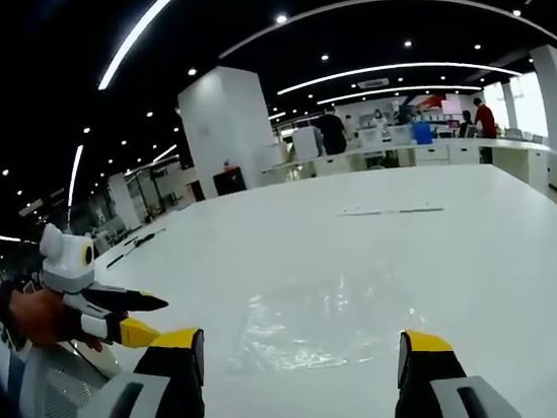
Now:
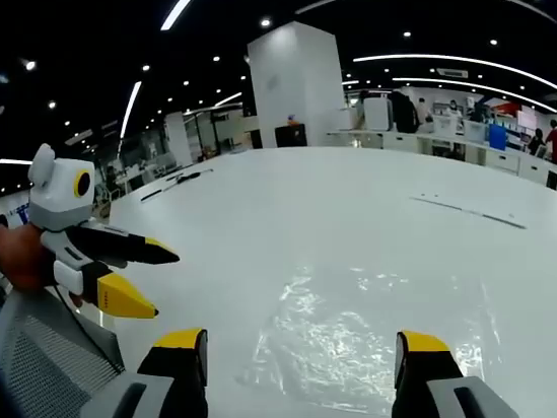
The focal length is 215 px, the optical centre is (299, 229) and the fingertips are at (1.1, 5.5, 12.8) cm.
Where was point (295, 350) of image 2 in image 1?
[265, 343]
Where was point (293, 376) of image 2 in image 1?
[268, 361]
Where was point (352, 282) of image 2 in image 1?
[301, 293]
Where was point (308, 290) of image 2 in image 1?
[266, 304]
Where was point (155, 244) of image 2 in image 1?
[149, 295]
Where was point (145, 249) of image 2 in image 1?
[141, 300]
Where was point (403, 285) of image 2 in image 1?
[341, 286]
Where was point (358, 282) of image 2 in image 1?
[306, 292]
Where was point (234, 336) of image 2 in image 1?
[214, 347]
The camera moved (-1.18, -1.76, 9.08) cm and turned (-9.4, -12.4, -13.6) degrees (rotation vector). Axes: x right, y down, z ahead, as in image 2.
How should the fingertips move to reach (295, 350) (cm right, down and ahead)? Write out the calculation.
Match in image 1: (265, 343)
Lens distortion: large, but it has little effect on this depth
Without the rotation = (265, 343) rotated by (9.4, 12.4, 13.6) degrees = (293, 295)
Parallax in y = 295 - 350 = -55 px
Pixels from centre = 295 - 229 = 66 px
Depth = (focal length · move down - pixels from centre · move ahead) / parallax = (215 · (-1.76) - 66 · 9.08) / (-55) = (-378.4 - 599.28) / (-55) = -977.68 / (-55) = 17.8 cm
Right of the camera ≈ -0.4 cm
Down from the camera ≈ 11.3 cm
Offset = (right, down, depth) - fingertips = (-0.4, 11.3, 17.8) - (1.1, 5.5, 12.8) = (-1.5, 5.8, 5.0) cm
Would closing now pinch that exact spot? no
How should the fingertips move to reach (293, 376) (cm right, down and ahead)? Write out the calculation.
Match in image 1: (268, 361)
Lens distortion: too large to triangulate
Estimated depth ≈ 15.3 cm
Right of the camera ≈ -0.5 cm
Down from the camera ≈ 12.6 cm
Offset = (right, down, depth) - fingertips = (-0.5, 12.6, 15.3) - (1.1, 5.5, 12.8) = (-1.6, 7.1, 2.5) cm
Would closing now pinch that exact spot? no
